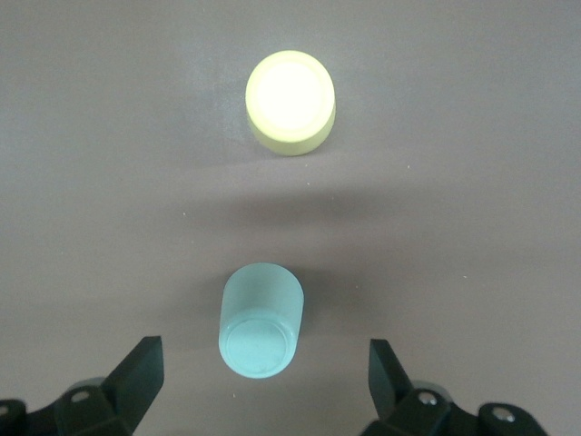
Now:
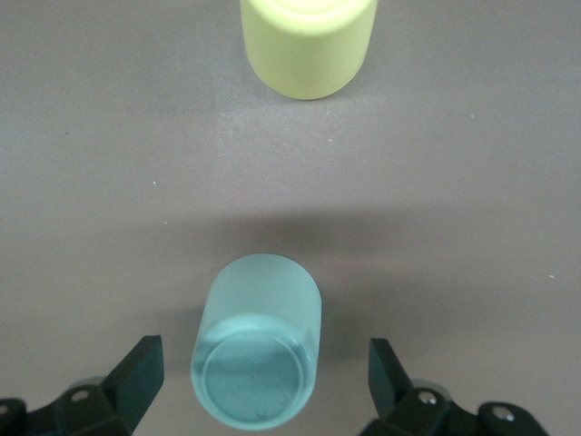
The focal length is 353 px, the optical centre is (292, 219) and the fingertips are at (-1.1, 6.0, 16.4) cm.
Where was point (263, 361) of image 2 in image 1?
[263, 337]
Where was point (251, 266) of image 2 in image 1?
[253, 273]
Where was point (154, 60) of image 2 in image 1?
[183, 129]
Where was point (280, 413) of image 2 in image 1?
[275, 368]
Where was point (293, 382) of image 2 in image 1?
[282, 349]
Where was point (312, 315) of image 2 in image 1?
[296, 307]
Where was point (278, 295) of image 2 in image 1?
[272, 295]
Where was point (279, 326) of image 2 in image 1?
[273, 315]
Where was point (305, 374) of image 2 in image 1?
[289, 344]
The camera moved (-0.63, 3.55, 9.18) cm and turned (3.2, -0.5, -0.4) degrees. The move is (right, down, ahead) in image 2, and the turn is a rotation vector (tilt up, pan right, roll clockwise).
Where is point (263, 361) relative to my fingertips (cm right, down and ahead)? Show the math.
Same point in image 1: (263, 337)
Lens distortion: small
Corrected for the turn = (263, 337) rotated by (-3.2, 0.5, 0.4) degrees = (265, 359)
Shift in x = 265 - 263 = 2 px, too small to triangulate
Depth ≈ 15.0 cm
Right of the camera = (x - centre x) * depth / focal length = (263 - 292) * 15.0 / 353 = -1.2 cm
Down from the camera = (y - centre y) * depth / focal length = (361 - 219) * 15.0 / 353 = 6.0 cm
Offset = (right, down, depth) - fingertips = (-1.2, 6.0, 15.0) - (-1.1, 6.0, 16.4) = (-0.1, 0.0, -1.4) cm
Is that point where the fingertips would close? yes
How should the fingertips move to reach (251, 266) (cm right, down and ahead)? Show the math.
Same point in image 1: (253, 273)
Lens distortion: small
Corrected for the turn = (253, 273) rotated by (-3.2, 0.5, 0.4) degrees = (255, 293)
Shift in y = 293 - 266 = 27 px
Pixels from centre = 293 - 219 = 74 px
Depth = (focal length * move down - pixels from centre * move ahead) / shift = (353 * 3.55 - 74 * 9.18) / 27 = (1253.15 - 679.32) / 27 = 573.83 / 27 = 21.3 cm
Right of the camera = (x - centre x) * depth / focal length = (251 - 292) * 21.3 / 353 = -2.5 cm
Down from the camera = (y - centre y) * depth / focal length = (266 - 219) * 21.3 / 353 = 2.8 cm
Offset = (right, down, depth) - fingertips = (-2.5, 2.8, 21.3) - (-1.1, 6.0, 16.4) = (-1.4, -3.2, 4.9) cm
Is that point where the fingertips would close? no
